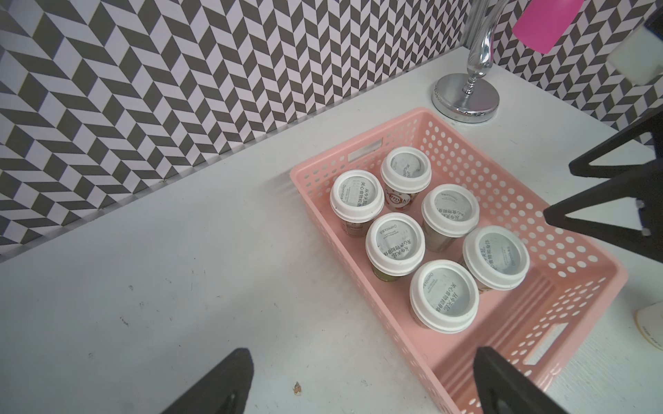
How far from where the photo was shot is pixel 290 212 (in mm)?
380

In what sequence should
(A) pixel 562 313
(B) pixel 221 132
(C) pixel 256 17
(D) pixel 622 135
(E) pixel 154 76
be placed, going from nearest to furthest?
(D) pixel 622 135, (A) pixel 562 313, (E) pixel 154 76, (C) pixel 256 17, (B) pixel 221 132

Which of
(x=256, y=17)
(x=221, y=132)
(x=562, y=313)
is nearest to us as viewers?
(x=562, y=313)

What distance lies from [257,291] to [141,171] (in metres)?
0.293

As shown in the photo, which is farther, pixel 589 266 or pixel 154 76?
pixel 154 76

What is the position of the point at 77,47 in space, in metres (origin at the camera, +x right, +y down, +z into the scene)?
(-0.319, -0.189, 0.272)

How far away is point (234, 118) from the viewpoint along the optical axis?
43.0 cm

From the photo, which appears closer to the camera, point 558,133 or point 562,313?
point 562,313

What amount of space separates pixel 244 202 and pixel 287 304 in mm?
181

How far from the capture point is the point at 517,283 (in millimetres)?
253

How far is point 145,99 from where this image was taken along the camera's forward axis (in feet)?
1.100

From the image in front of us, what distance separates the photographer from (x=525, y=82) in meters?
0.592

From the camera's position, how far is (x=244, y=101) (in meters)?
0.423

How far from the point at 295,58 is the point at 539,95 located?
0.577 m

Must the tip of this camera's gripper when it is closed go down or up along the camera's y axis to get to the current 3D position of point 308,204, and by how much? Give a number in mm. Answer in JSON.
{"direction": "up", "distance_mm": 70}

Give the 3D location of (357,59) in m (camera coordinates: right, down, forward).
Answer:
(0.015, -0.337, 0.513)

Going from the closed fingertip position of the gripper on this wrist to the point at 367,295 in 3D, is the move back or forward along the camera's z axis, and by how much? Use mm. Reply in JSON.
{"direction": "forward", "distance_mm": 165}

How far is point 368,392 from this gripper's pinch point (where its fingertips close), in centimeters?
21.3

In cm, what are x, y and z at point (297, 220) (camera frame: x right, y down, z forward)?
(-8.5, 0.0, 37.2)

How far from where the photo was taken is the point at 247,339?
0.285 m

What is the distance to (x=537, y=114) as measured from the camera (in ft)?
1.733

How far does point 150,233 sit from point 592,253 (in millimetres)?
596

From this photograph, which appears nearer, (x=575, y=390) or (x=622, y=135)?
(x=622, y=135)

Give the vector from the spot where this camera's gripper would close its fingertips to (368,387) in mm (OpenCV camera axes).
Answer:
(20, 127, 170)

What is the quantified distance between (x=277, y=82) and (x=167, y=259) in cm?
34.1

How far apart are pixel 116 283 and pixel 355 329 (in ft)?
1.092

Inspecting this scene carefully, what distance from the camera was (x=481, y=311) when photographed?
30.8cm
